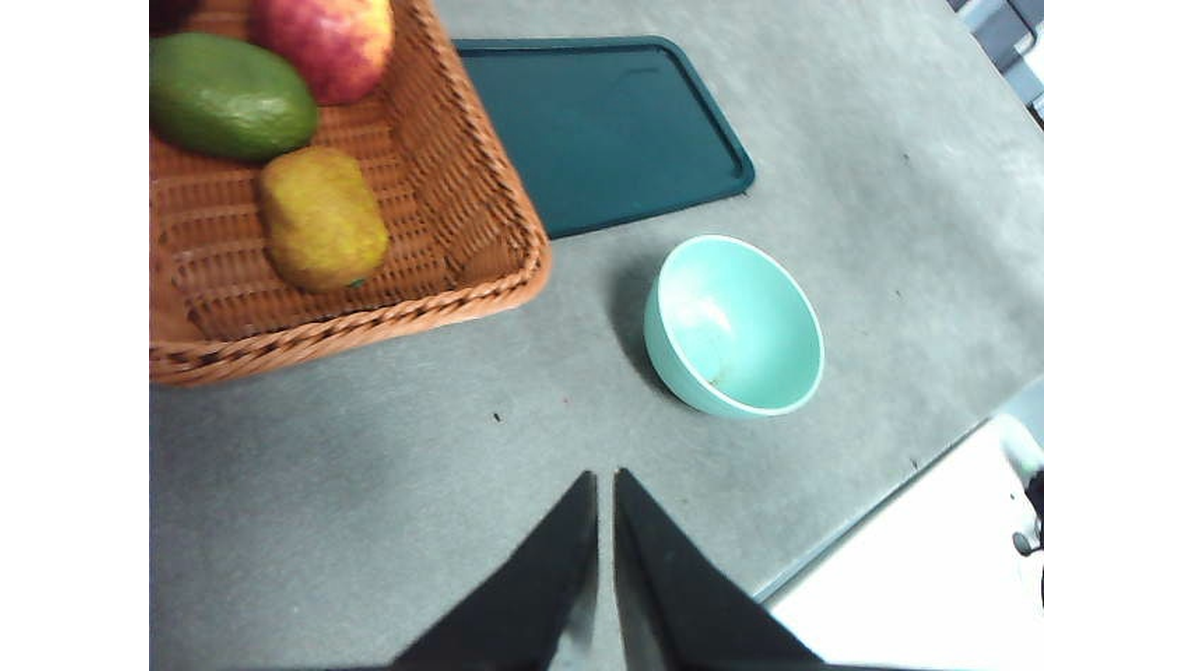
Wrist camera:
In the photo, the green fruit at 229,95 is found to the left of the gripper.
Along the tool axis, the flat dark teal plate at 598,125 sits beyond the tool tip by 40.0 cm.
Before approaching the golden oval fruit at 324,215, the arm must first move 13.1 cm left and 2.0 cm up.
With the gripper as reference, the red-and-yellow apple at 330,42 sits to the left.
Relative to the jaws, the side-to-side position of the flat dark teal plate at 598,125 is 0.8 cm left.
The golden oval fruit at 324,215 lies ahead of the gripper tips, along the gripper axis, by 18.8 cm.
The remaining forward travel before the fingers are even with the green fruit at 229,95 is 20.8 cm.
